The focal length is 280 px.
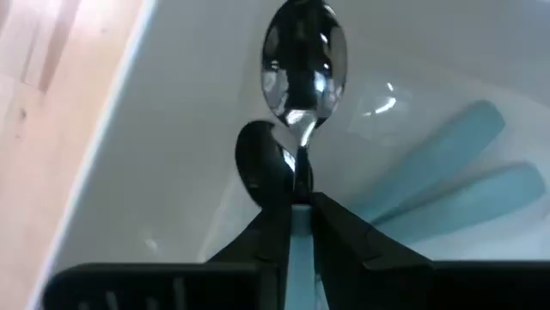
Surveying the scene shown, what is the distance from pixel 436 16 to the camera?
0.375 ft

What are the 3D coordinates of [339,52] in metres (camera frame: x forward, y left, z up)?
(0.101, -0.023, 0.038)

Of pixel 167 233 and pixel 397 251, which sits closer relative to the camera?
pixel 397 251

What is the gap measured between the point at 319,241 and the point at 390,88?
0.07m

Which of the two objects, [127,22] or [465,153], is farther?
[127,22]

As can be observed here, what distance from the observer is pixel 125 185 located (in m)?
0.14

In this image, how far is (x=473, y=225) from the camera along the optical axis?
10.9 cm

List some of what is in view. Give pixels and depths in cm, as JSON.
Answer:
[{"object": "shiny bowl", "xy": [304, 64], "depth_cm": 9.7}]

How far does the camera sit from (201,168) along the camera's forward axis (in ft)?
0.45

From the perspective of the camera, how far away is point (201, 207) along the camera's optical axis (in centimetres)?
13.8

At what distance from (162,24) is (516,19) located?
0.513 ft

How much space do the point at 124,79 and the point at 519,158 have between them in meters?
0.18

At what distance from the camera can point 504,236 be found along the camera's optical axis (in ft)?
0.35

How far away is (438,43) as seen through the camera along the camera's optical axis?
113mm

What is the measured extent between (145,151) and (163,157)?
0.035 feet

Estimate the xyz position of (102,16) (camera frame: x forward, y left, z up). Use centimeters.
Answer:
(14.6, 9.3, 7.5)

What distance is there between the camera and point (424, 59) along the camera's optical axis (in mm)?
111

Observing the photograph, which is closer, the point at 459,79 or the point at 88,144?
the point at 459,79
